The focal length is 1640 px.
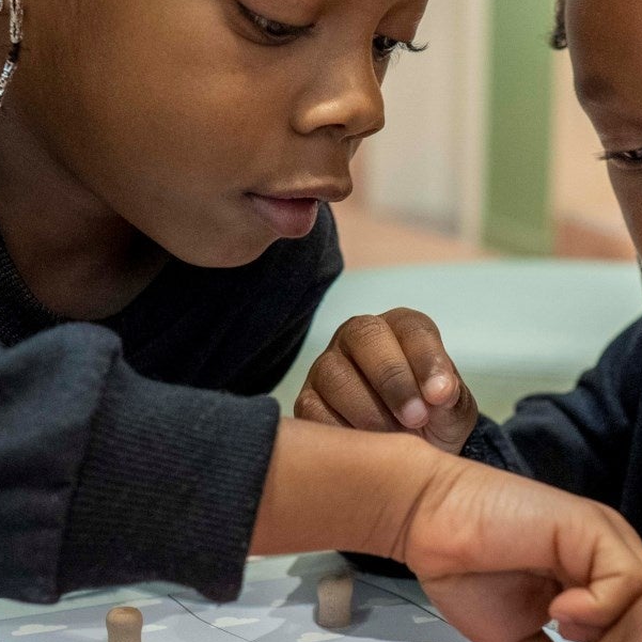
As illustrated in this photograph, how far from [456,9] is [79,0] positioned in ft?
13.1

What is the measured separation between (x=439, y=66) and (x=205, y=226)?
441 cm

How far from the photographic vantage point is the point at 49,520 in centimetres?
55

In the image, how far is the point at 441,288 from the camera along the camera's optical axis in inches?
64.3

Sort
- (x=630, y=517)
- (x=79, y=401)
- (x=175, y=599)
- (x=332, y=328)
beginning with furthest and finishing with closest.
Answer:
(x=332, y=328)
(x=630, y=517)
(x=175, y=599)
(x=79, y=401)

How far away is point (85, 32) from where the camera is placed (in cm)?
76

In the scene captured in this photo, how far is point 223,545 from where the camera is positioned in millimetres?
560

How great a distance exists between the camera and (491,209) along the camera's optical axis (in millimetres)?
4248

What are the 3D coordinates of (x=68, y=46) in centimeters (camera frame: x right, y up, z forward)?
(-12, 13, 77)

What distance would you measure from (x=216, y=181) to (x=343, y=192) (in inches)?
2.5

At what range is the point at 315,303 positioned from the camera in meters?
1.07

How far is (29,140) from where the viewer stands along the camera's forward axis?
0.89m

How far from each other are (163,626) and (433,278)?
100cm

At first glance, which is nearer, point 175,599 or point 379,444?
point 379,444

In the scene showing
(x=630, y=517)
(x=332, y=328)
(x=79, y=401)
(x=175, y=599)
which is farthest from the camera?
(x=332, y=328)

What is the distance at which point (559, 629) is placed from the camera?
2.00 feet

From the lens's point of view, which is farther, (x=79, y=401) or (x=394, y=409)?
(x=394, y=409)

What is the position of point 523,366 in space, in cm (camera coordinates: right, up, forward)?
(17, -4, 139)

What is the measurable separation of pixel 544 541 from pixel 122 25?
31 centimetres

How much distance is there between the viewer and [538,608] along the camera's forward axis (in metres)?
0.63

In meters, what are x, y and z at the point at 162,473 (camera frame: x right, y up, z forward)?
(-0.05, -0.05, 0.55)

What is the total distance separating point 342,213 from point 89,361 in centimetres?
461

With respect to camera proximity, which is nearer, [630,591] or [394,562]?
[630,591]
